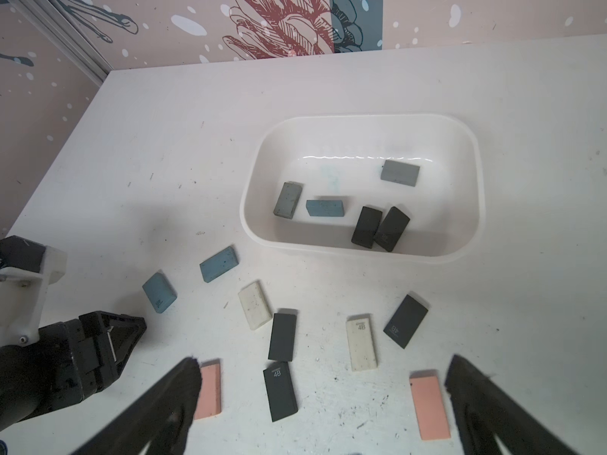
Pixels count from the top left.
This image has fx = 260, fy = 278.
Can you tell how far point 146,82 is from the camera? A rough figure will do.
=> 547 mm.
Between point 391,382 and point 353,240, what's closest to the camera?
=> Point 391,382.
Can you tell how far point 527,212 is from the camera? A rough figure will do.
=> 272 mm.
What's nearer the camera in this picture, point 521,435 or point 558,193?
=> Point 521,435.
Along the viewing direction, how far away is point 202,164? A rough figure will do.
=> 423 mm.
Say how far point 146,82 is from point 202,164. A rough figure will do.
=> 273 mm.
